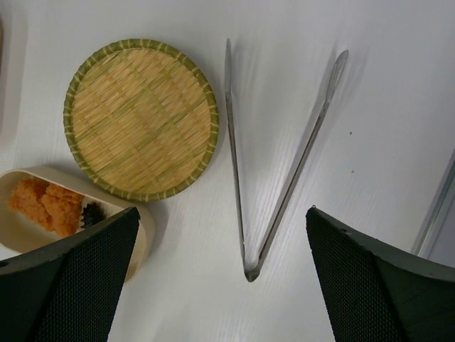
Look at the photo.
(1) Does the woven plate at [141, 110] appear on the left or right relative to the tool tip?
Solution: left
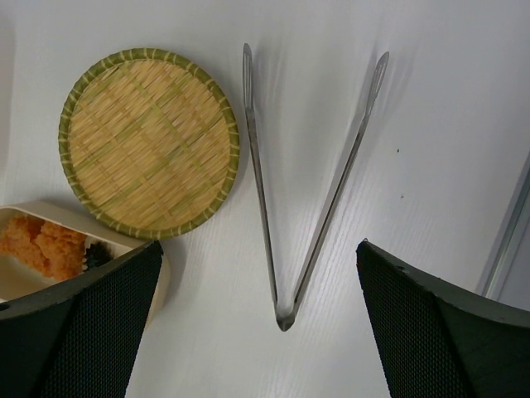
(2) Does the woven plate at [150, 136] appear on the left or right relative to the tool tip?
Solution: left
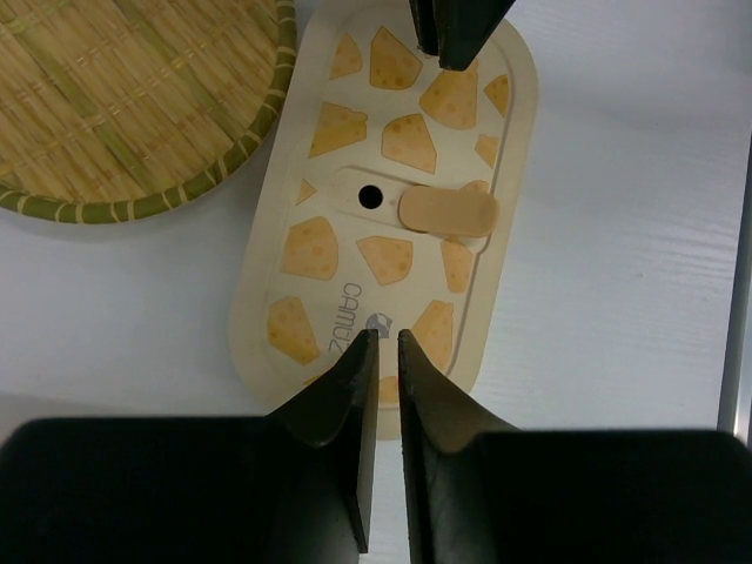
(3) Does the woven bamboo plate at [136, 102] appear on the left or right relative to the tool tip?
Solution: left
